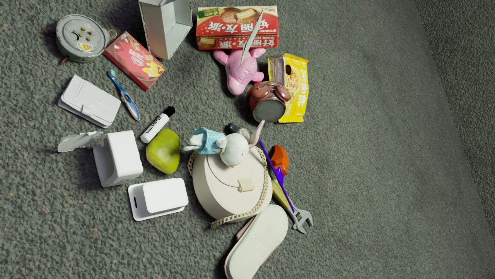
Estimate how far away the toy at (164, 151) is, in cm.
84.4
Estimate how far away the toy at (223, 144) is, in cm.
83.9
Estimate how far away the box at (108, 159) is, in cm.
70.4
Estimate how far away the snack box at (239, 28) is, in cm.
103.5
